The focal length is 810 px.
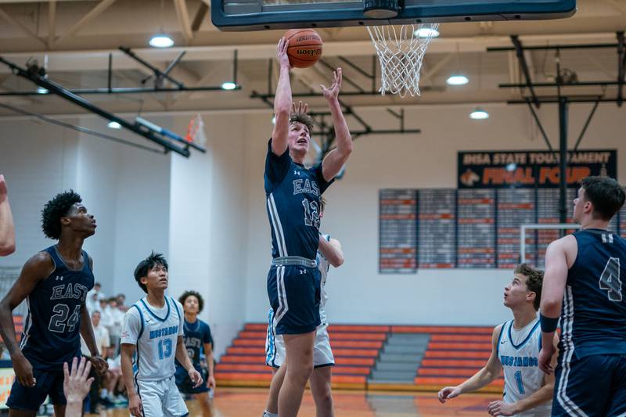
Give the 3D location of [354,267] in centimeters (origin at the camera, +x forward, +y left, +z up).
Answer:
(2017, -102, -146)

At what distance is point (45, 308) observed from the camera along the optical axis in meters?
5.41

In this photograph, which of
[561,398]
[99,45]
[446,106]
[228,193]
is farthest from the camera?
[228,193]

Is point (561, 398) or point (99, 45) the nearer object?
point (561, 398)

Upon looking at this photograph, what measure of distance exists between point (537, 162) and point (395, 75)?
1236 cm

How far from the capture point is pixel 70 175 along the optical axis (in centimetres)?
1916

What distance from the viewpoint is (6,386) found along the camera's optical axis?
9.52 m

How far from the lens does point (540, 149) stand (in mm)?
19484

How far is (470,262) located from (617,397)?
15.8 m

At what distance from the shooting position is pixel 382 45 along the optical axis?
8.75 meters

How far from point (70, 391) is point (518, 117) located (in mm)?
17480

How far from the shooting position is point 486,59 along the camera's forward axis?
18.8 metres

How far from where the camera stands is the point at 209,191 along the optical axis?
18.4 meters

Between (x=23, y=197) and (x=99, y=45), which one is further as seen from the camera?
(x=23, y=197)

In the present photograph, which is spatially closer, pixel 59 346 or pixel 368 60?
pixel 59 346

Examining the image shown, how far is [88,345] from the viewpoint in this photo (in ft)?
19.1

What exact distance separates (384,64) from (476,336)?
1211cm

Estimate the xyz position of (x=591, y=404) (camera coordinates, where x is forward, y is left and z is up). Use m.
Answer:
(3.96, -1.36, -0.96)

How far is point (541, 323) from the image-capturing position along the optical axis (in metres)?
4.09

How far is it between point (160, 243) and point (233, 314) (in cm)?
271

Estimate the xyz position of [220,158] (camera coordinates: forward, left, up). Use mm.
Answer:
(19156, 2186, 1181)

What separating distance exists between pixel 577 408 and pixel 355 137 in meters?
15.2

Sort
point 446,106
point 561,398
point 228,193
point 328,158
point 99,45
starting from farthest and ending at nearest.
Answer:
point 228,193
point 446,106
point 99,45
point 328,158
point 561,398
